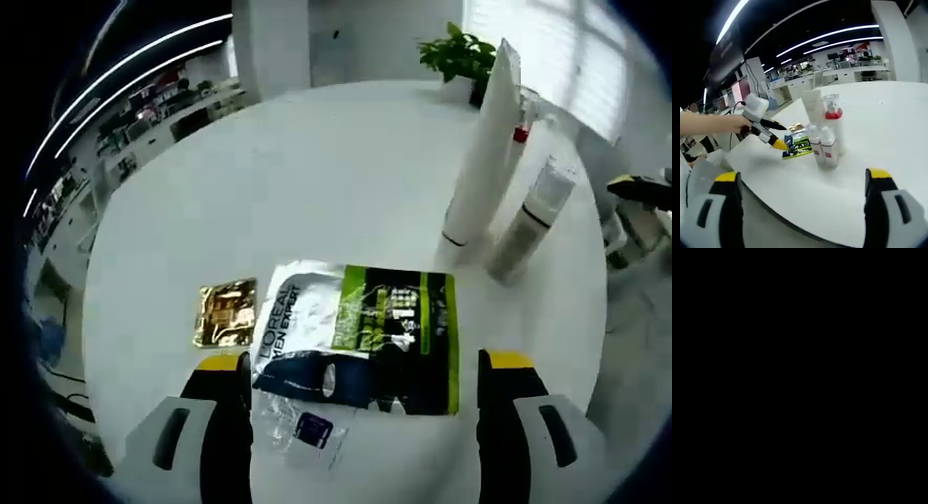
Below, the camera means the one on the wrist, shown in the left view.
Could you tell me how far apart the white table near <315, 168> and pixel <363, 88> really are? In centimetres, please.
Looks like 77.1 centimeters.
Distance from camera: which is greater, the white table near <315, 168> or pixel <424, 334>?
The white table near <315, 168> is farther.
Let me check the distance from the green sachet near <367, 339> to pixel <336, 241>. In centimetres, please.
They're about 9.9 centimeters apart.
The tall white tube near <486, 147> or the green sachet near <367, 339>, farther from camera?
It's the green sachet.
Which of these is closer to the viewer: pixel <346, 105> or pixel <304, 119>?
Pixel <304, 119>, it seems.
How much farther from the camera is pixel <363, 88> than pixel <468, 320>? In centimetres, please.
60.1 centimeters farther.
